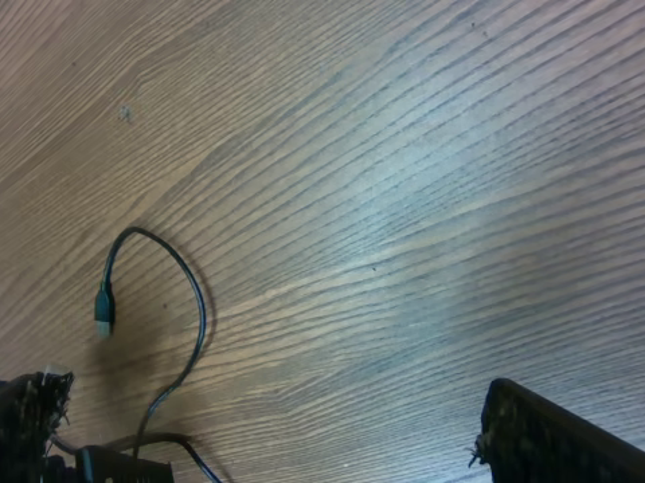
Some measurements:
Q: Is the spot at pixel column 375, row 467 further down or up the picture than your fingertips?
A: Down.
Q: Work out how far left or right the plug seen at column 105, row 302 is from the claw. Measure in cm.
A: Left by 15.6cm.
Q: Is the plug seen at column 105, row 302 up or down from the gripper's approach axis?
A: Down.
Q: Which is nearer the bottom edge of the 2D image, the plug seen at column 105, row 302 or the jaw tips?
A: The jaw tips.
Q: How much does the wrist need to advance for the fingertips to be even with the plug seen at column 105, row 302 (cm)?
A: 26.7cm.
